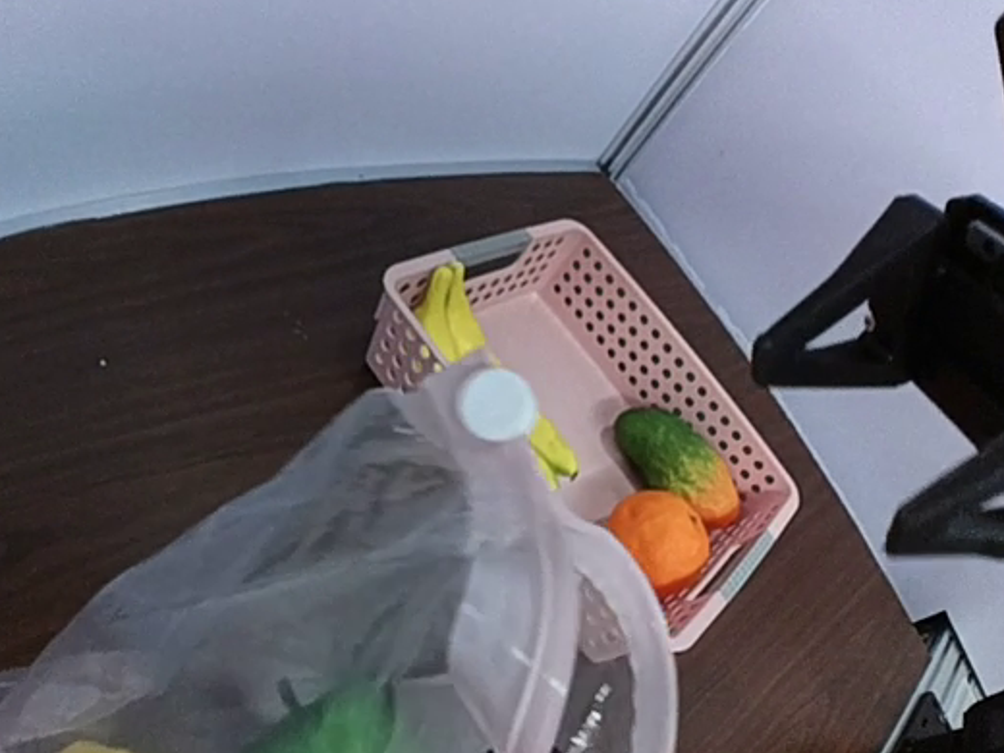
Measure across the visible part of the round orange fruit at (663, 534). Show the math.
Physical size ~ 7.1 cm
Edges: (634, 494), (695, 578)
Size in pixels = sqrt((695 - 634)**2 + (578 - 494)**2) = 104 px
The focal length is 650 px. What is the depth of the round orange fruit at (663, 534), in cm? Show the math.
Depth = focal length * physical size / size in pixels = 650 * 7.1 / 104 = 44.4 cm
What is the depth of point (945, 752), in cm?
45.1
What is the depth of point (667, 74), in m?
0.68
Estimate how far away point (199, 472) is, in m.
0.36
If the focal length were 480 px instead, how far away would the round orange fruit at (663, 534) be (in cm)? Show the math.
Depth = focal length * physical size / size in pixels = 480 * 7.1 / 104 = 32.8 cm
